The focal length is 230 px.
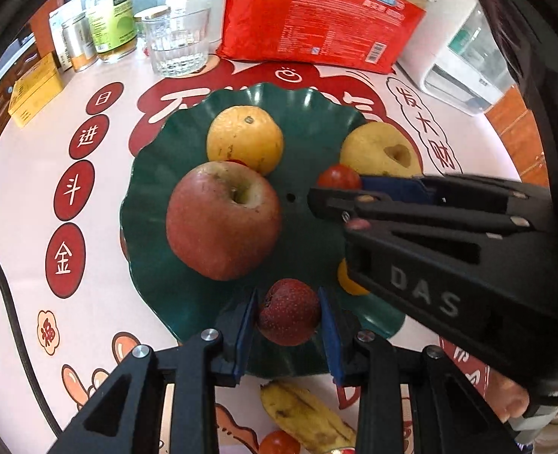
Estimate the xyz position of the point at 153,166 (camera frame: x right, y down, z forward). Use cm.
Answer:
(-9.2, -4.5, 14.9)

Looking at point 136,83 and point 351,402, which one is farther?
point 136,83

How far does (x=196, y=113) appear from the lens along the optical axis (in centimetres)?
17.0

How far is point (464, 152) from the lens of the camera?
280 mm

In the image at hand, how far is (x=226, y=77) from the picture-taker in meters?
0.23

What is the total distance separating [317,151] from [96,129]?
23.5cm

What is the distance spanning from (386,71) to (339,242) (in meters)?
0.33

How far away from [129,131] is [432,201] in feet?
0.84

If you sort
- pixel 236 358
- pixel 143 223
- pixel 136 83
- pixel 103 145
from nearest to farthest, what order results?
pixel 236 358, pixel 143 223, pixel 103 145, pixel 136 83

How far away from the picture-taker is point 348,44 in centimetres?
23.5

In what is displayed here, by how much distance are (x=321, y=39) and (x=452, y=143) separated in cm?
25.4

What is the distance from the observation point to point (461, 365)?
0.514ft

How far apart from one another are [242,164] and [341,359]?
0.12 meters

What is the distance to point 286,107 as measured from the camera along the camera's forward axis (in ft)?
0.64

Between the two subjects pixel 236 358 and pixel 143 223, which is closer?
pixel 236 358

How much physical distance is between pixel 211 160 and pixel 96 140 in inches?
6.09

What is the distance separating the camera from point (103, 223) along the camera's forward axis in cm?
14.9

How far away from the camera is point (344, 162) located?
162mm

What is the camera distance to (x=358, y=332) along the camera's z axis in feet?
0.26

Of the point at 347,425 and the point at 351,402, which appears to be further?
the point at 351,402

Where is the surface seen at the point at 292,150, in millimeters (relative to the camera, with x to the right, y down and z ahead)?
(11, -65, 191)

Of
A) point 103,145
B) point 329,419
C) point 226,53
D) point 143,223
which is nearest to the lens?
point 329,419

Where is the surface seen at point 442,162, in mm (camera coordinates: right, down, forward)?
(222, -89, 250)
